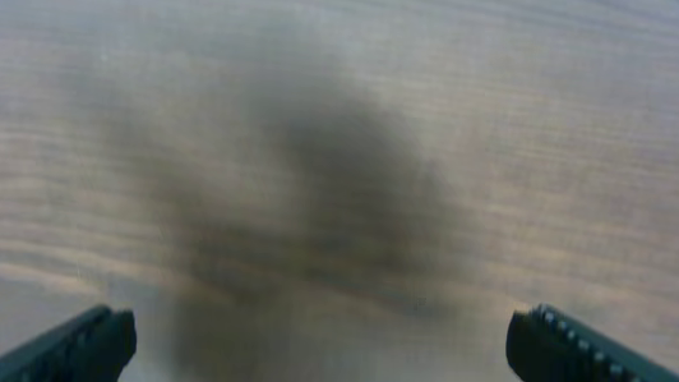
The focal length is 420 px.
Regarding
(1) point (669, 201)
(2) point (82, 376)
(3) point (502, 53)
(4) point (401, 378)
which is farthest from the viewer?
(3) point (502, 53)

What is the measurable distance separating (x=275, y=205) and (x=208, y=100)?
0.08 metres

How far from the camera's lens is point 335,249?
20.8 centimetres

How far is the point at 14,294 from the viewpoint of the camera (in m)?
0.18

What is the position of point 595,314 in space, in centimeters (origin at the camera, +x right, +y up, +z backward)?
(12.6, -6.1, -20.8)

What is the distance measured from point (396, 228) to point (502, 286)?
59 mm

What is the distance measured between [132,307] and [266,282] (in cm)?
6.2

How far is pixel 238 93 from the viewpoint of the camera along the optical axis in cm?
24.0

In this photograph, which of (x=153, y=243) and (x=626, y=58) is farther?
(x=626, y=58)

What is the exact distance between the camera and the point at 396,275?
205 millimetres

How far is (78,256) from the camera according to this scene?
7.59 inches

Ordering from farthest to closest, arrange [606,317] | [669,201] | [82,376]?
1. [669,201]
2. [606,317]
3. [82,376]

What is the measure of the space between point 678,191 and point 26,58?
0.39 meters

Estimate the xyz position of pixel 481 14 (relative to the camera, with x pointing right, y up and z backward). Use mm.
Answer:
(98, 122, -288)

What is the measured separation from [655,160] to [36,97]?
1.187 ft

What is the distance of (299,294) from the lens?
0.20 m

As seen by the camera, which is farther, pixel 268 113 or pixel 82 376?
pixel 268 113

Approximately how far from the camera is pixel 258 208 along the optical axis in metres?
0.21

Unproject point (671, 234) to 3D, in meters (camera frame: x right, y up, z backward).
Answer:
(0.181, -0.024, -0.231)

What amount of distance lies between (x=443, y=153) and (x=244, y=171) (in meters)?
0.11

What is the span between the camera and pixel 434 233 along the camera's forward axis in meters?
0.22

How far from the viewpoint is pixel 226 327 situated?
0.19m

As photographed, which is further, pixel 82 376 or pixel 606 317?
pixel 606 317
